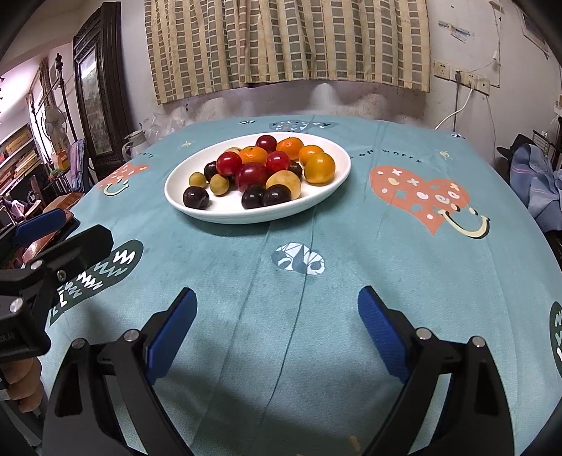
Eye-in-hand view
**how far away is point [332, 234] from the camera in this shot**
Looks like 205 mm.

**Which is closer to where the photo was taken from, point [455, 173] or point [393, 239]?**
Point [393, 239] is nearer.

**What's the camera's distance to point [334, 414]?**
It's roughly 91 mm from the lens.

